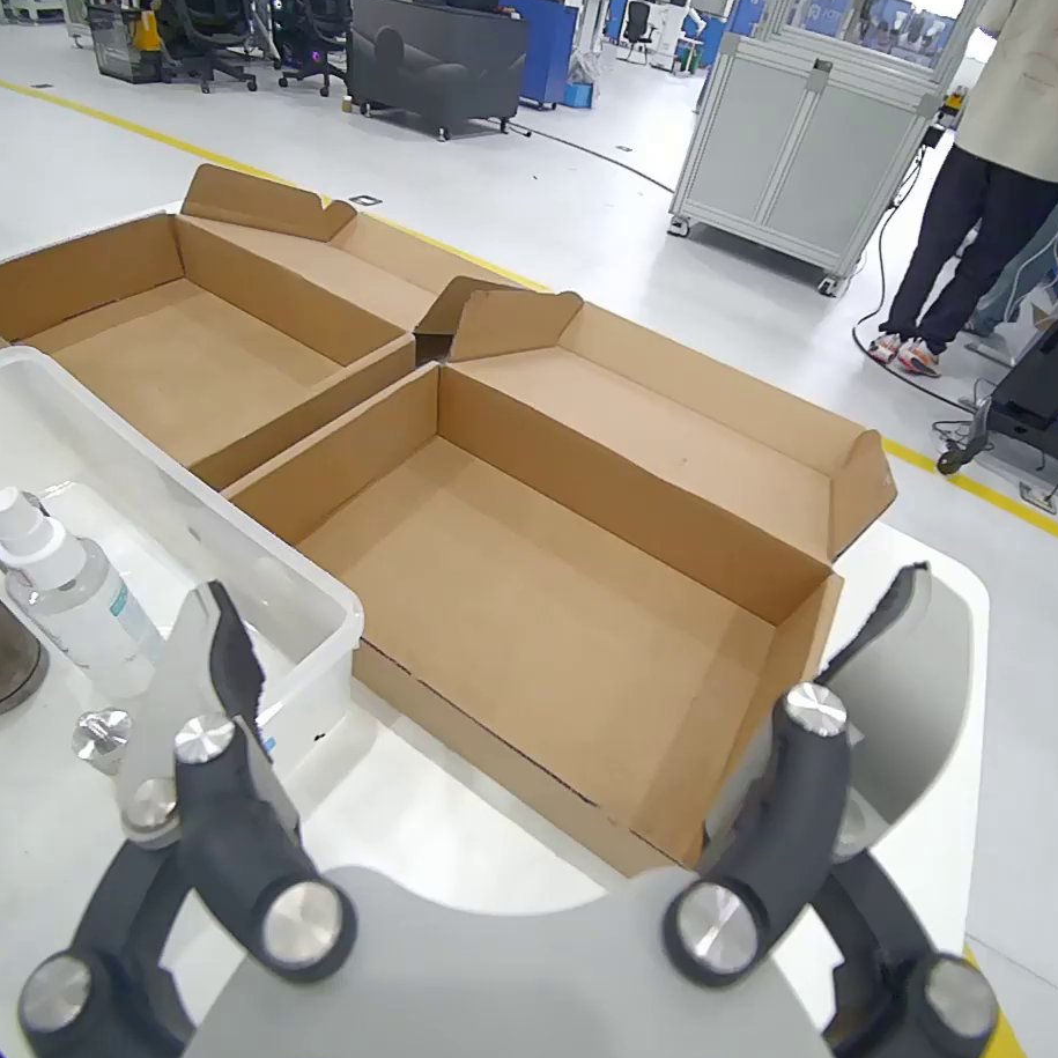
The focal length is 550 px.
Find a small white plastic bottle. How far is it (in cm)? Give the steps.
Location: (63, 579)
Edge pixels: (35, 623), (105, 555)
Size in pixels = sqrt((105 - 35)^2 + (623 - 555)^2) = 98 px
Real size: about 4.1 cm
Depth = focal length * real size / size in pixels = 550 * 4.1 / 98 = 23.0 cm
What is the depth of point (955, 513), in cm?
142.3
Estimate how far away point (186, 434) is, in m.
0.425
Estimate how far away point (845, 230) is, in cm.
205.2
